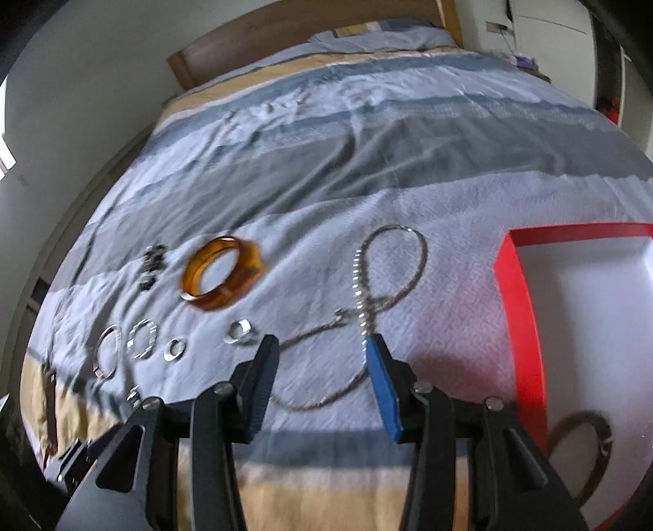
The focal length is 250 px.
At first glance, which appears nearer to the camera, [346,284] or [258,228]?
[346,284]

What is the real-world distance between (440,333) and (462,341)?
0.047 feet

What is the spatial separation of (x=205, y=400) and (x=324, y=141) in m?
0.323

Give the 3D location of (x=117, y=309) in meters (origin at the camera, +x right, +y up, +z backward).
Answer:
(-0.259, -0.044, -0.234)

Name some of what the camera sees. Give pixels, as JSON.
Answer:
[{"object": "silver chain", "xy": [369, 294]}]

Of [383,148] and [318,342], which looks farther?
[383,148]

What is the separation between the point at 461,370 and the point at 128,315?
12.47 inches

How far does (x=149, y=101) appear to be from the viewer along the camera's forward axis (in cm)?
122.2

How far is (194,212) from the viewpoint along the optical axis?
11.32 inches

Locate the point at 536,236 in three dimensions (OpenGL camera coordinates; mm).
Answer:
(128, 23, -108)

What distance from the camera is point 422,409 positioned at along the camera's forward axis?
0.066 metres

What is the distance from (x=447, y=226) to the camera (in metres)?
0.170

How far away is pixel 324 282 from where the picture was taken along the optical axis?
0.175m

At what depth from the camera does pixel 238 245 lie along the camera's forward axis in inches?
8.32

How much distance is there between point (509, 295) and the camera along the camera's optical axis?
0.112m

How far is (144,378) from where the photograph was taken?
16.8cm

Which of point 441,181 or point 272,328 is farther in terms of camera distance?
point 441,181

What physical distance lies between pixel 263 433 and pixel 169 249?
0.776 feet
